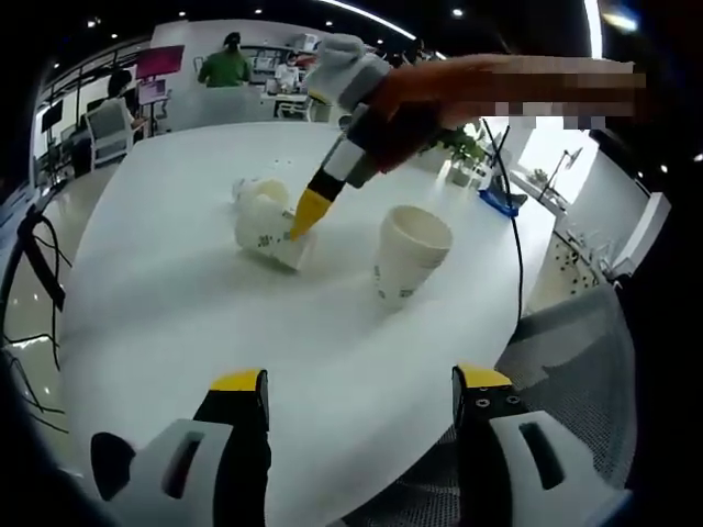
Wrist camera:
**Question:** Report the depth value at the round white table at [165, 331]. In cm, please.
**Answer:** 17.0 cm

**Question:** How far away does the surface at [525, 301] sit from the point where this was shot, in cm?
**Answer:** 36.4 cm

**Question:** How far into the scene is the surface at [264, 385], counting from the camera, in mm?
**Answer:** 93 mm

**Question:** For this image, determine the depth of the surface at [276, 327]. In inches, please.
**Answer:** 8.6 in

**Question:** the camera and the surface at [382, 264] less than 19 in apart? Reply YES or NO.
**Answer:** YES

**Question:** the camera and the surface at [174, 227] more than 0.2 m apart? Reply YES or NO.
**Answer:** YES

